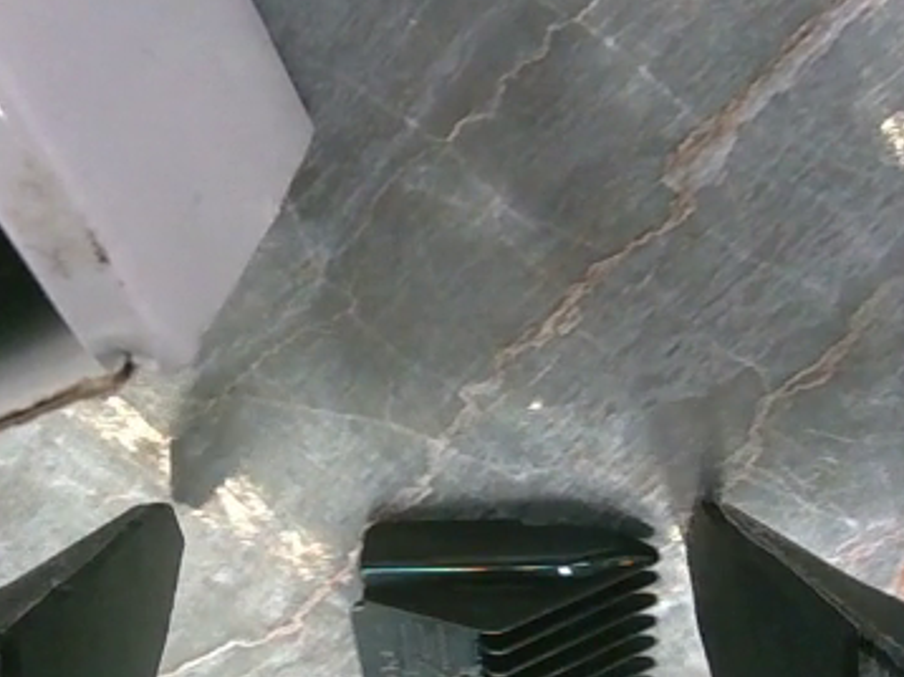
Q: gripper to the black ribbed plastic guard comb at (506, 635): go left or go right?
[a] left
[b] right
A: b
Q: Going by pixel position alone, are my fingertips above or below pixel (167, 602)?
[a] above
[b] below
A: a
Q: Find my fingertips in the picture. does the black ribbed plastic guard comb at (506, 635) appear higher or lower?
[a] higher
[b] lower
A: b
